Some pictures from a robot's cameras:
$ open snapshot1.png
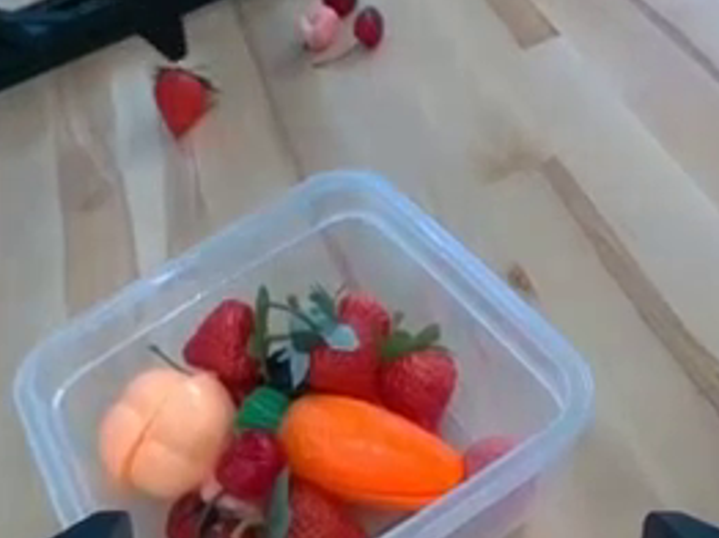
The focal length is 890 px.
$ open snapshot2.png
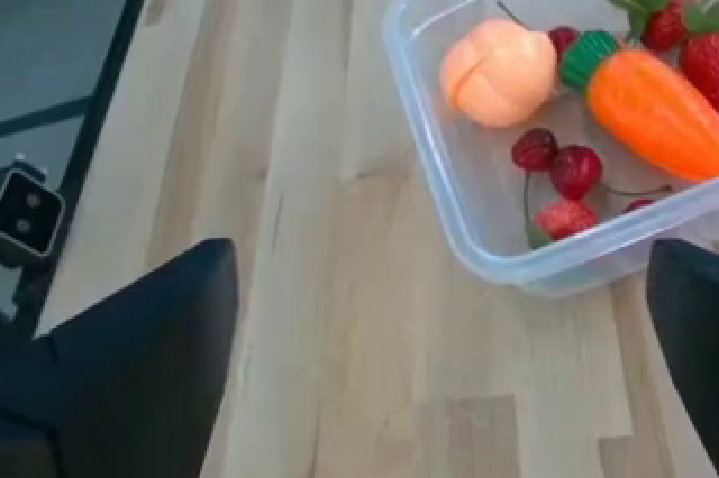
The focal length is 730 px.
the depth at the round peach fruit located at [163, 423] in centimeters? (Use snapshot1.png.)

Approx. 34.1 cm

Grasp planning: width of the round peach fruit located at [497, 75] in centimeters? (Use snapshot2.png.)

Approx. 5.4 cm

